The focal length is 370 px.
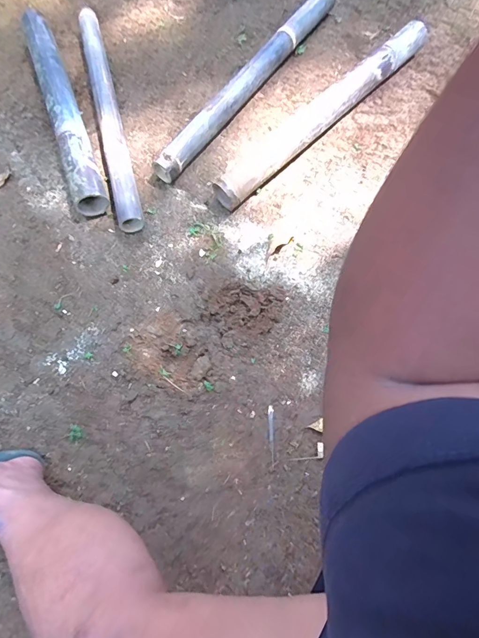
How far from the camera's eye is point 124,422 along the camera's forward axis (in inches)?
27.32

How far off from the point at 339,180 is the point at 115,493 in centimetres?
81.8

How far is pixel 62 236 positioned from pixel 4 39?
0.638 metres

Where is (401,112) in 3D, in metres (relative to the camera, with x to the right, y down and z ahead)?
(0.410, -0.525, 0.948)

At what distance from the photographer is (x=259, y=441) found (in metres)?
0.686

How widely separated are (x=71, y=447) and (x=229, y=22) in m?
1.153

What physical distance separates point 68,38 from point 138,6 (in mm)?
220

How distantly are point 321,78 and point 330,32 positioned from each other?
0.188 meters

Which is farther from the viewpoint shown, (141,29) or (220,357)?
(141,29)

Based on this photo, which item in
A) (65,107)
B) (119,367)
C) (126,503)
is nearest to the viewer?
(126,503)

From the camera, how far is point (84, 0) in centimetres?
104.3

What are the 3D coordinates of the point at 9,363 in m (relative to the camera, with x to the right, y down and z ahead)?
(-0.450, 0.088, 0.722)

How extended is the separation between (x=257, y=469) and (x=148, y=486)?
7.79 inches

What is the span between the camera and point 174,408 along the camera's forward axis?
2.335ft

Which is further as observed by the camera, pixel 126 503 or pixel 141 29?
pixel 141 29

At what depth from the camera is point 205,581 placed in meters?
0.613

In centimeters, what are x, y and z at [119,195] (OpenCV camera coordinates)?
(-25.9, -26.7, 80.1)

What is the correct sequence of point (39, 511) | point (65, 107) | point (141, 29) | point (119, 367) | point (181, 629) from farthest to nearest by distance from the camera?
point (141, 29)
point (65, 107)
point (119, 367)
point (39, 511)
point (181, 629)

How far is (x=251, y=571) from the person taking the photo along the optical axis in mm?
619

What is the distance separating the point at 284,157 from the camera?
33.22 inches

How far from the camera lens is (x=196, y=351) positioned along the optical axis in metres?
0.748

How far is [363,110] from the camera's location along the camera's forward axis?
943 millimetres
